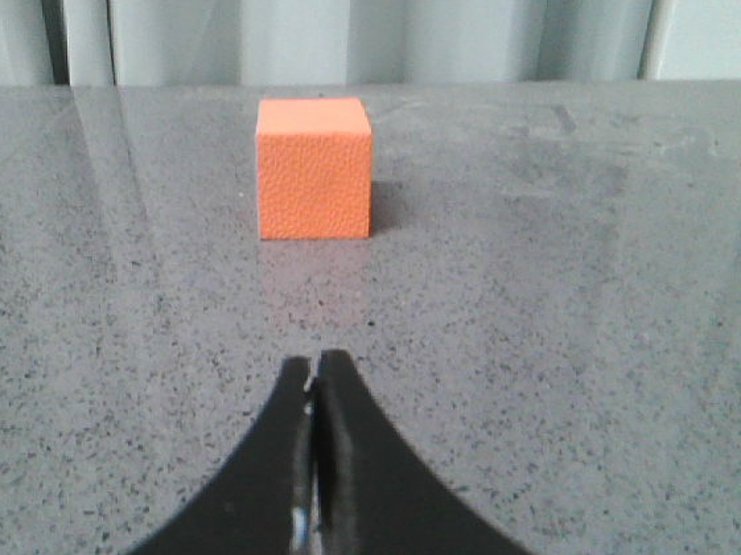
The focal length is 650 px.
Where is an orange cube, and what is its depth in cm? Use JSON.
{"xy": [313, 142], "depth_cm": 32.7}
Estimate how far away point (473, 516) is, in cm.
6.8
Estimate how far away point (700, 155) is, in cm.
46.5
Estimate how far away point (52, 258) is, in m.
0.334
